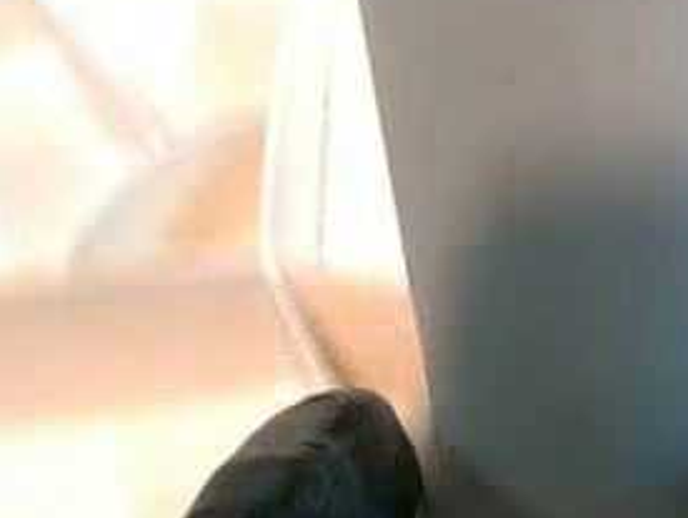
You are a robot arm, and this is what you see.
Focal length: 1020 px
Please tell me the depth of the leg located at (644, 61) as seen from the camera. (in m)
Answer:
0.059 m.
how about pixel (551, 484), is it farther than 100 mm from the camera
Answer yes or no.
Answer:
No.
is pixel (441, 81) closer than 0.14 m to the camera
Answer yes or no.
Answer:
Yes.
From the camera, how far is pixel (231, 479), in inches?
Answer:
3.1 in.
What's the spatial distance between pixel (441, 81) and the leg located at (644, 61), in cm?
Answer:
1.3 cm.
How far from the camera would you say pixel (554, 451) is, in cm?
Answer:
8.2 cm.
